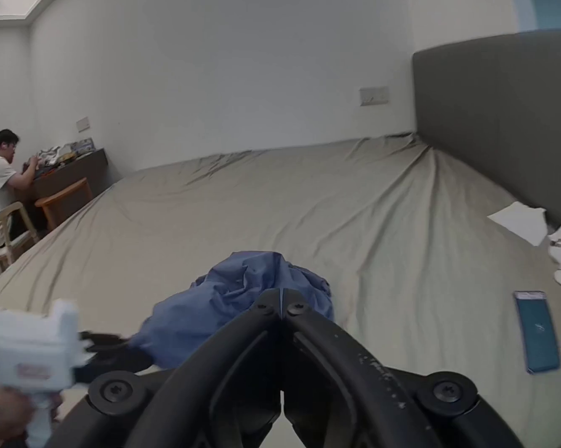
the point at x=261, y=278 depth value (centimetres) ... 36.6
measured distance the point at x=348, y=90 to the point at x=457, y=279 (centimetres) ... 116.2
the point at x=318, y=83 vs the point at x=401, y=215 nearer ... point at x=401, y=215
deeper of the point at x=188, y=331 and the point at x=409, y=272 ... point at x=409, y=272
